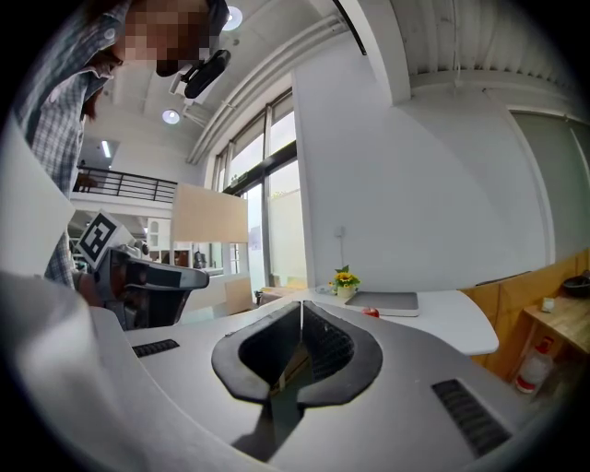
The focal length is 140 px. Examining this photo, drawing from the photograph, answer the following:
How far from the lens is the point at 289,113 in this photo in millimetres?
2164

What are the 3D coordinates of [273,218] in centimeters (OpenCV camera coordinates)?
(-42.3, -25.1, 215.7)

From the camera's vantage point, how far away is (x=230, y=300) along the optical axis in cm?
156.4

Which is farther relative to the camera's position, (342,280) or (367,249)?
(367,249)

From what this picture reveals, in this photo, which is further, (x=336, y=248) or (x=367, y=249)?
(x=336, y=248)

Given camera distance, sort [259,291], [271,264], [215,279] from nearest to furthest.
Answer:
[215,279], [259,291], [271,264]

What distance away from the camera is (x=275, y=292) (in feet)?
4.192

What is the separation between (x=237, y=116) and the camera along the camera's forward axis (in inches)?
109.25

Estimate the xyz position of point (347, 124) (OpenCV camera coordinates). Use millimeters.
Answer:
(479, -1126, 1165)

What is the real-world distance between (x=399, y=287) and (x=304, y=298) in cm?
72.3

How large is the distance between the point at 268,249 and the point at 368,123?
80.86 inches

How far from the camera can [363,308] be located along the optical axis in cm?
62.8

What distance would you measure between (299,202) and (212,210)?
3.650ft

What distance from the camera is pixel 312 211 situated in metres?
1.377

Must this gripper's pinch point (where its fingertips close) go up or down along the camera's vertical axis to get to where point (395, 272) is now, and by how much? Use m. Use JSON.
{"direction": "down", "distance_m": 0.231}

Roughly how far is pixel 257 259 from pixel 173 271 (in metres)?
2.281

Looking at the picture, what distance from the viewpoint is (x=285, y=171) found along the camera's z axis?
2089mm

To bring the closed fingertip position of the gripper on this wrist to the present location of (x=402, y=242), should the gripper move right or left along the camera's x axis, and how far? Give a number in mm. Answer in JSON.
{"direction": "right", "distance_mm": 769}

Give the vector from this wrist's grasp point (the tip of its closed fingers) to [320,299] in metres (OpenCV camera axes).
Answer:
(0.147, 0.395, 0.806)

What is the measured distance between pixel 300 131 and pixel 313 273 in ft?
5.596

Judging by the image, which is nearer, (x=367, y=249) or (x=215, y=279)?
(x=367, y=249)

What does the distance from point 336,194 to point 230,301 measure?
1.751 meters

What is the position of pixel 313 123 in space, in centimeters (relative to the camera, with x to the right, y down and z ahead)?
(16.4, -134.5, 140.5)

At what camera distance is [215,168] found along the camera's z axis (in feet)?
12.481

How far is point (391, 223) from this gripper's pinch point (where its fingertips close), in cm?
111.7

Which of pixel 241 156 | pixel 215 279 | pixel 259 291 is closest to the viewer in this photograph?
pixel 215 279

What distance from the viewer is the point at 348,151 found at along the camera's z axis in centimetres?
116.7
